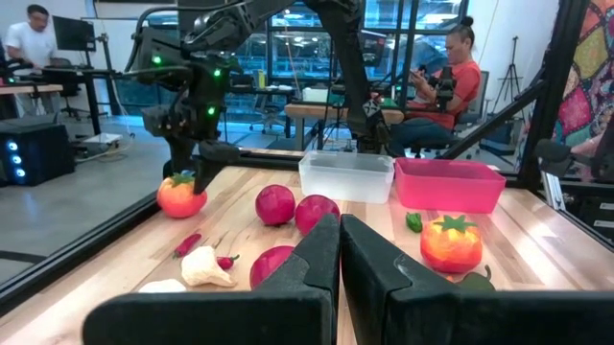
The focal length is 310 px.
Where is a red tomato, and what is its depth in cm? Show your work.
Location: (182, 204)
Edge pixels: (164, 179), (194, 214)
Apparent span = √((194 − 164)² + (214 − 179)²) = 46 px
Actual span ≈ 7.5 cm
Depth = focal length × actual span / apparent span = 310 × 7.5 / 46 = 50.5 cm
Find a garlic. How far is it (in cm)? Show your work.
Location: (201, 269)
Edge pixels: (189, 285), (218, 265)
Apparent span = √((218 − 189)² + (285 − 265)²) = 35 px
Actual span ≈ 3.8 cm
Depth = focal length × actual span / apparent span = 310 × 3.8 / 35 = 33.7 cm
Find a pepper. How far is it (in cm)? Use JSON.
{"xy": [197, 236], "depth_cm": 45.5}
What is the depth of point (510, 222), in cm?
54.0
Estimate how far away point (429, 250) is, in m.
0.393
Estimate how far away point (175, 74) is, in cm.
43.0
